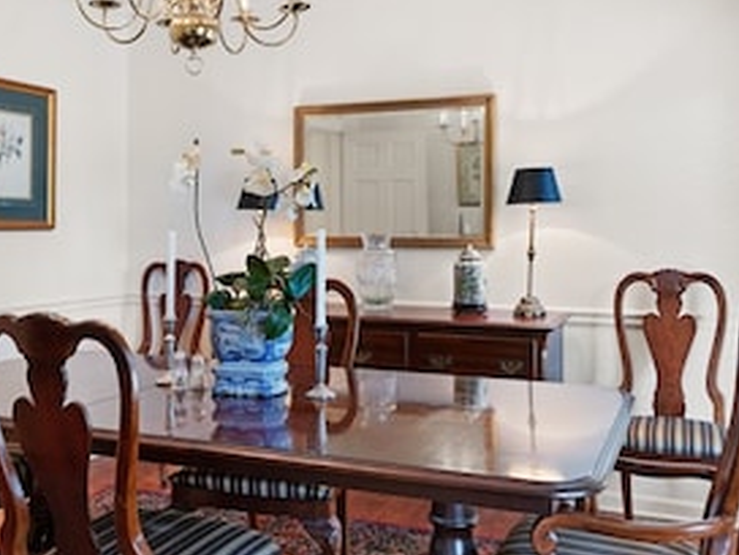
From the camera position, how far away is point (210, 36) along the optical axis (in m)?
2.65

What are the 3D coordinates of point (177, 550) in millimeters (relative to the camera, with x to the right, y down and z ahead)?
(-435, 613, 2017)

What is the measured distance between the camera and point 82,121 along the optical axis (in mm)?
4564

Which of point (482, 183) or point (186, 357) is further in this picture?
point (482, 183)

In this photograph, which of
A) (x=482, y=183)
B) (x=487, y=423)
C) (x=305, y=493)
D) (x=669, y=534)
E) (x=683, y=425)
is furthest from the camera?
(x=482, y=183)

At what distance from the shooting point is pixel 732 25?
376 centimetres

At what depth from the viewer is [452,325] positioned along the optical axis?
3624 millimetres

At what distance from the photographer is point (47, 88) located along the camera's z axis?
4.30 metres

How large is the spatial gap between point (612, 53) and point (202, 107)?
2081mm

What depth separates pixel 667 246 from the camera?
12.8 ft

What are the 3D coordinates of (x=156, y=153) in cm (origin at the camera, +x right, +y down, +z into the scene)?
(-117, -68, 481)

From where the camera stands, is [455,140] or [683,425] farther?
[455,140]

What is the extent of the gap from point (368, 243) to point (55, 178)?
1.61 meters

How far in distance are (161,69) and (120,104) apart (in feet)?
1.01

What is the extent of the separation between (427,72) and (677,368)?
5.69 feet

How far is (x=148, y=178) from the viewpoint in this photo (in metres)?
4.83

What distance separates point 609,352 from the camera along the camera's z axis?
13.0ft

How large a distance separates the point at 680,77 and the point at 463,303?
1.32 metres

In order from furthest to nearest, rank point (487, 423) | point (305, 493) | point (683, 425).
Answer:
point (683, 425) > point (305, 493) > point (487, 423)

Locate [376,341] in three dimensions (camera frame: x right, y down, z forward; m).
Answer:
(0.02, 0.26, 3.78)

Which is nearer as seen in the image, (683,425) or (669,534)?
(669,534)

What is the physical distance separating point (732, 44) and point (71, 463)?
10.4ft

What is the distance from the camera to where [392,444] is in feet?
6.39
